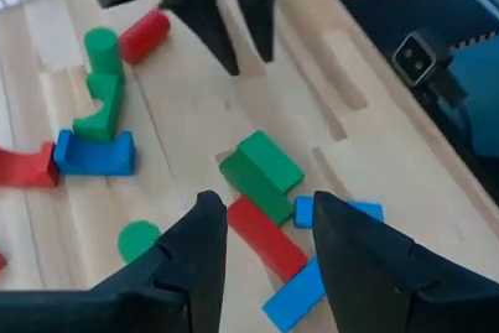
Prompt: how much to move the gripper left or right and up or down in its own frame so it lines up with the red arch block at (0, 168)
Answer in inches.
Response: Go 8.0 in left and 3.0 in down.

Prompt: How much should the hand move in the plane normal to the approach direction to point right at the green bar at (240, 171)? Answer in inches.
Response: Move the gripper 0.1 in left and 3.4 in down.

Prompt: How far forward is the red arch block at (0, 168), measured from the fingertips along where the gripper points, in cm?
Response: Roughly 20.6 cm.

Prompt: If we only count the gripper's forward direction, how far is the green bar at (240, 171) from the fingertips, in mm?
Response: 227 mm or so.

